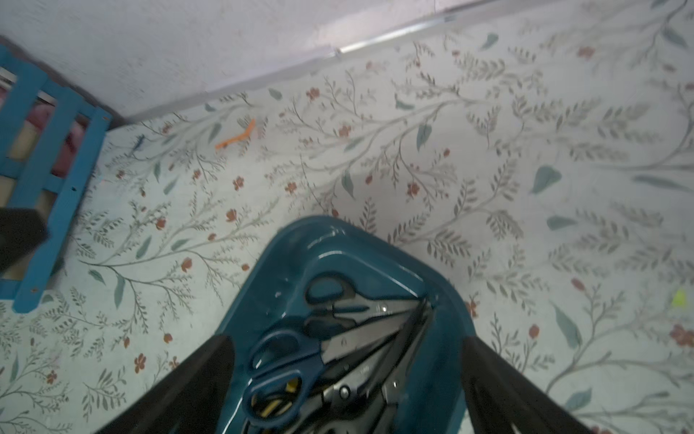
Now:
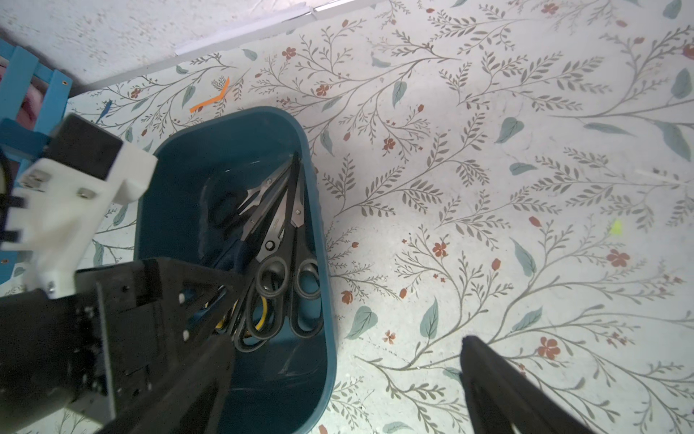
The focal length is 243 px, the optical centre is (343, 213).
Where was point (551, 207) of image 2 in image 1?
[596, 269]
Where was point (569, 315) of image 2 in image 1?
[626, 401]
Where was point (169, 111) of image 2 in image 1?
[196, 148]
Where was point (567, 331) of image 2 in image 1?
[625, 421]
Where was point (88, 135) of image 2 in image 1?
moved
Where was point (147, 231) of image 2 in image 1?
moved
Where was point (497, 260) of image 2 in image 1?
[535, 327]
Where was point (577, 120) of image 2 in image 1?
[623, 171]
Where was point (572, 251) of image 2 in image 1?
[625, 323]
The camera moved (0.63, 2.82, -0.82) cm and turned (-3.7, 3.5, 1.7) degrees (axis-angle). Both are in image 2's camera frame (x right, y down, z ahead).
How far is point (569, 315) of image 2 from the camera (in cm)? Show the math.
Match in image 1: (626, 401)
Lens distortion: small, but non-square pixels can throw off triangulation
Depth by eye ≈ 19.7 cm
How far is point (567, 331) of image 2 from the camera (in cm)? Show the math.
Match in image 1: (625, 421)
Lens distortion: small, but non-square pixels can throw off triangulation
Depth by eye ≈ 19.5 cm
